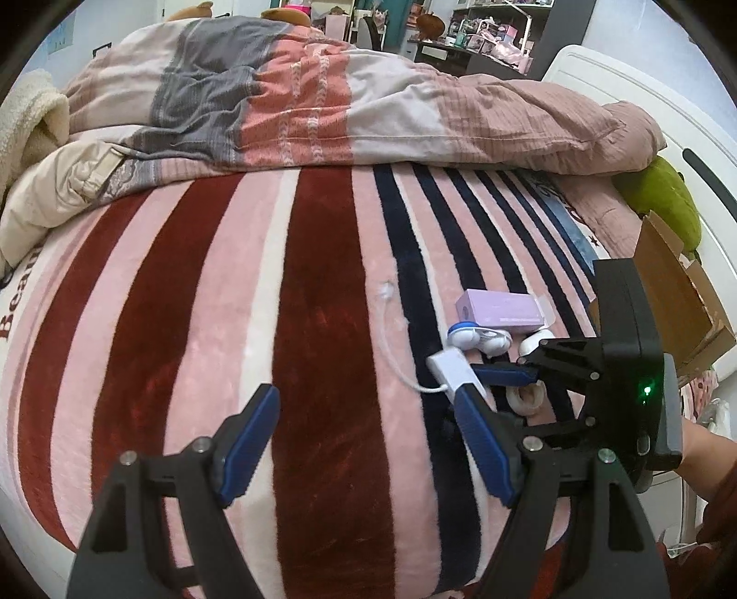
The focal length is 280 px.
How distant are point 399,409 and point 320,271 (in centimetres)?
13.5

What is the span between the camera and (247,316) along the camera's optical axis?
20.7 cm

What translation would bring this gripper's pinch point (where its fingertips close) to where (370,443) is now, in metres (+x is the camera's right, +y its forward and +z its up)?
(0.002, 0.040, -0.051)

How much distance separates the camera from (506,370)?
0.19m

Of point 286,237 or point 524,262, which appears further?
point 524,262

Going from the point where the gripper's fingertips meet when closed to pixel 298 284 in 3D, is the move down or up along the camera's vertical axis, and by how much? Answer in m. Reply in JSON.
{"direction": "up", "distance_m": 0.058}

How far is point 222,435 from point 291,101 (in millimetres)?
405

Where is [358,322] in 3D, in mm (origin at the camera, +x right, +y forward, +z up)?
(-7, 224, -8)

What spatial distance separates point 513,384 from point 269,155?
390 millimetres

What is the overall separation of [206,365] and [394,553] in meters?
0.18

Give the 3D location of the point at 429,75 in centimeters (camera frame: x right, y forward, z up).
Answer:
(11.0, 36.3, 42.0)

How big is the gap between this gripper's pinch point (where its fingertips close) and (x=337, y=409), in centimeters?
6.2

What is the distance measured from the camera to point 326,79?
0.30m

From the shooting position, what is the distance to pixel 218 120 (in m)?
0.28

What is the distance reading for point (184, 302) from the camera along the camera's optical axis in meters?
0.20

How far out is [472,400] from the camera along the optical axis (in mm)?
104

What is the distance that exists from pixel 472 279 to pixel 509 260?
0.08 metres

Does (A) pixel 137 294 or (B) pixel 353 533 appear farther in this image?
(A) pixel 137 294

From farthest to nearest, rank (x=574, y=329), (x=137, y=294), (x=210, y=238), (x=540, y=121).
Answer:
(x=540, y=121), (x=574, y=329), (x=210, y=238), (x=137, y=294)

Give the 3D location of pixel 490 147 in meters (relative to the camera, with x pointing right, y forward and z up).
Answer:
(0.209, 0.387, 0.278)

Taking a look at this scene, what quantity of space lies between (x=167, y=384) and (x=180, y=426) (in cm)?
3.4

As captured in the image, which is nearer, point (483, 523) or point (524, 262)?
point (483, 523)

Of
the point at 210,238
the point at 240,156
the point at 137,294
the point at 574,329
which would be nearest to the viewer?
the point at 137,294

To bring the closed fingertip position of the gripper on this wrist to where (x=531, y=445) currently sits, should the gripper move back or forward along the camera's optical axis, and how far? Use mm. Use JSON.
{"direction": "back", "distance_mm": 59}

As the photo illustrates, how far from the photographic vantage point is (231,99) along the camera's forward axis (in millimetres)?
279

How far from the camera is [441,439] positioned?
7.13 inches

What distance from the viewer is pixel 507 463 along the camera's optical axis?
6.8 cm
